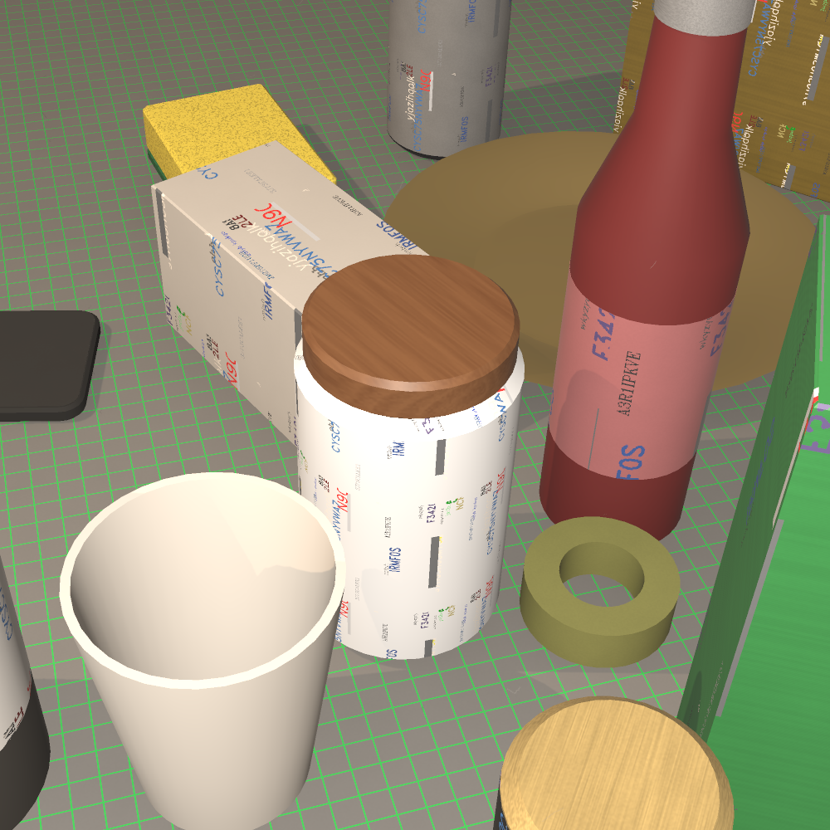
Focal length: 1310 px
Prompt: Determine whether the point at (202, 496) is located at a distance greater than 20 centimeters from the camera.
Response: Yes.

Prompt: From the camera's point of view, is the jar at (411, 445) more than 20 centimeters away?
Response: Yes.

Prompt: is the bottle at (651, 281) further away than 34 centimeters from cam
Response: Yes.

